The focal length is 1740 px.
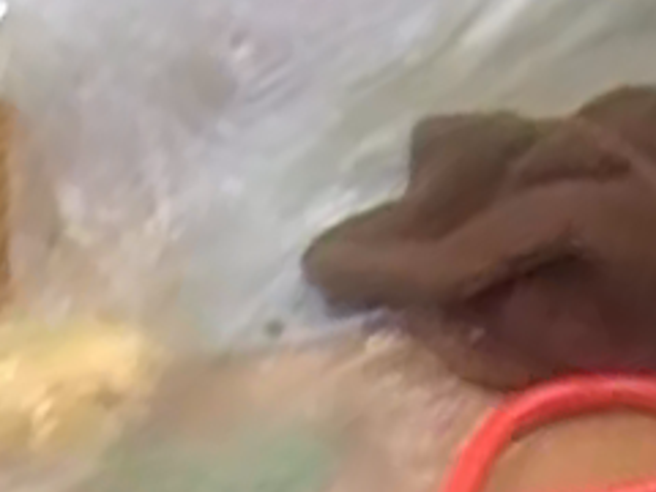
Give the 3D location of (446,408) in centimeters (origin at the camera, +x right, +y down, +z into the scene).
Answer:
(3.9, 5.3, 57.2)

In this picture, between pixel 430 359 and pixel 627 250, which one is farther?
pixel 430 359

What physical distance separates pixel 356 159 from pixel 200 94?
2.33 inches

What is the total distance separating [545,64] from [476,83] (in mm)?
26

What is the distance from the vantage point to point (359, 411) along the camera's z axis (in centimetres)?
56.7

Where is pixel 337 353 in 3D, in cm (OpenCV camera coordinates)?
(0.3, 3.6, 58.4)

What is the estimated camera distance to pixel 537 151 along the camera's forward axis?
1.872ft

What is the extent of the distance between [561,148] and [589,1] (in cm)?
6.5

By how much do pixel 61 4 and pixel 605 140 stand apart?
0.666ft

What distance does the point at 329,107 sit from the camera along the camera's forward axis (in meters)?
0.603

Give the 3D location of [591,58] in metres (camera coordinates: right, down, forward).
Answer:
(0.094, -0.067, 0.620)

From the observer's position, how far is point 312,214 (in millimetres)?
610

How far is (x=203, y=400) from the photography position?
0.571 m

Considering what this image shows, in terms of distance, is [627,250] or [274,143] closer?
[627,250]

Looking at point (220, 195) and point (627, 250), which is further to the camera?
point (220, 195)

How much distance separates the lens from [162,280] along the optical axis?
1.885ft

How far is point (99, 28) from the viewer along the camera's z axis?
0.611 m

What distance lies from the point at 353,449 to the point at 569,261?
92 millimetres

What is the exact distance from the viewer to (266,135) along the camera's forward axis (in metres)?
0.615

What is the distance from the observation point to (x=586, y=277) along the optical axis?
0.535 m

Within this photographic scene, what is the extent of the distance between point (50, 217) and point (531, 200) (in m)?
0.156
